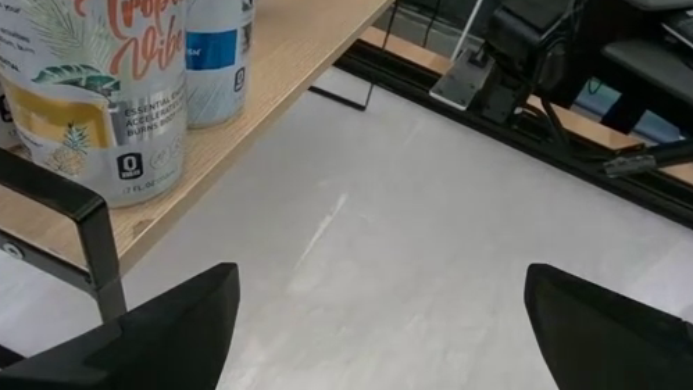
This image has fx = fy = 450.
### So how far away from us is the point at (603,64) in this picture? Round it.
About 78 centimetres

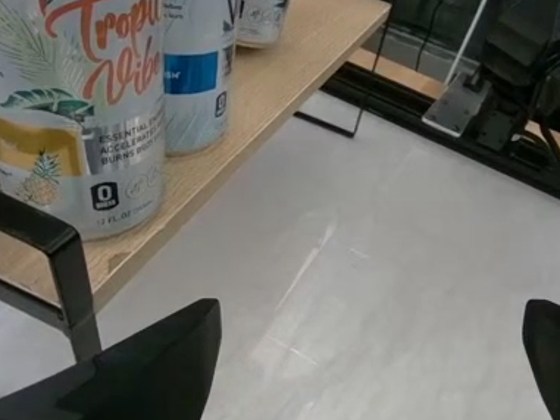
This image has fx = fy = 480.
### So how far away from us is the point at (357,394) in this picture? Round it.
About 31 centimetres

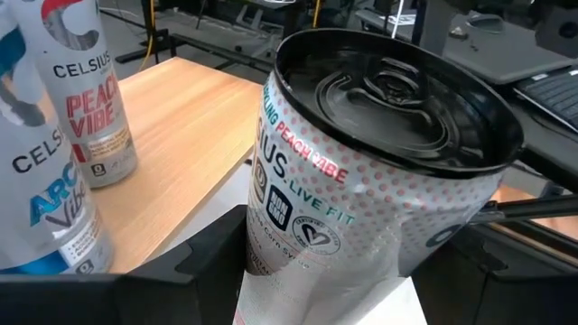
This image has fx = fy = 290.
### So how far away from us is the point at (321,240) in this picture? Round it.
About 6 centimetres

